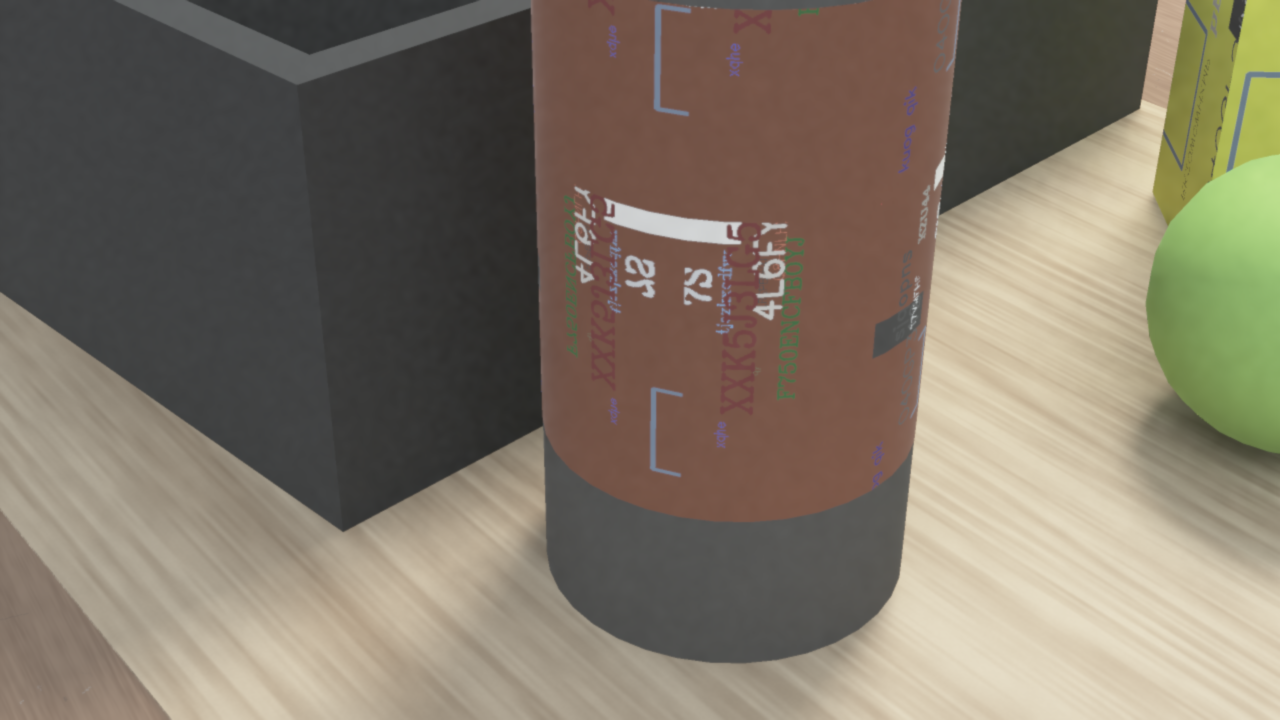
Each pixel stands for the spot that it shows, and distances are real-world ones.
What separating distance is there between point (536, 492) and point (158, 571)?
0.096m

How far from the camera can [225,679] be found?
0.391 metres

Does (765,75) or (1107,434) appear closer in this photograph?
(765,75)

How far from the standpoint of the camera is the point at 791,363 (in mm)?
355

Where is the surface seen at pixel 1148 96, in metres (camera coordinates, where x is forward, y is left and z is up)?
(0.682, -0.199, 0.103)

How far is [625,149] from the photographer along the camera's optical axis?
0.338 m

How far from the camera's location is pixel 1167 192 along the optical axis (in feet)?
1.917

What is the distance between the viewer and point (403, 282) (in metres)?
0.420

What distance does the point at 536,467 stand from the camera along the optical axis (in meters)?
0.462

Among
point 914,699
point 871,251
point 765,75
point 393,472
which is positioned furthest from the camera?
point 393,472

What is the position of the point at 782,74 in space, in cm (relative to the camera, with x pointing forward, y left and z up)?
(32.2, -2.6, 5.3)

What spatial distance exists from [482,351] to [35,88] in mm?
142

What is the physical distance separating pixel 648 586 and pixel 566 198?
92 millimetres

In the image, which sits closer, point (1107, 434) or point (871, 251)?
point (871, 251)

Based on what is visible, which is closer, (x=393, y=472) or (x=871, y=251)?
(x=871, y=251)

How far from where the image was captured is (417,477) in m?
0.450

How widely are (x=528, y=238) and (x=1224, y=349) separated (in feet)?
0.583

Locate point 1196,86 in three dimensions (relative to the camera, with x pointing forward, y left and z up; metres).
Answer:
(0.553, -0.177, 0.087)

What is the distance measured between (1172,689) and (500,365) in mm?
184

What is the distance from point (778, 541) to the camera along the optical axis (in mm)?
379

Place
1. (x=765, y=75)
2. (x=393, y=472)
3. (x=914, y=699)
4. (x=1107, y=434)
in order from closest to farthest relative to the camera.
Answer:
(x=765, y=75) → (x=914, y=699) → (x=393, y=472) → (x=1107, y=434)

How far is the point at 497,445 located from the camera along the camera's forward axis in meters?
0.468

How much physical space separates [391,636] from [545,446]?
5.6cm
